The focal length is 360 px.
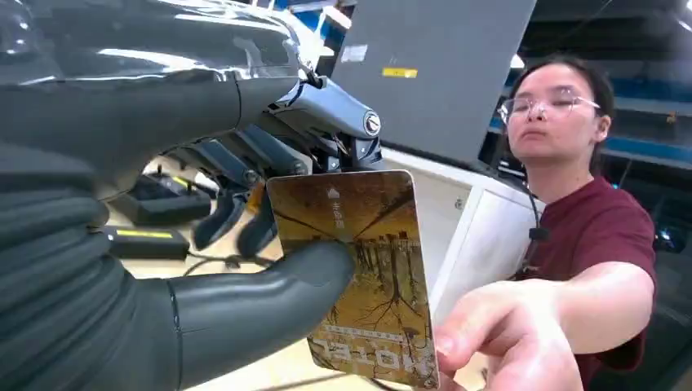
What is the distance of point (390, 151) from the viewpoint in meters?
0.45

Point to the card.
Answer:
(360, 270)
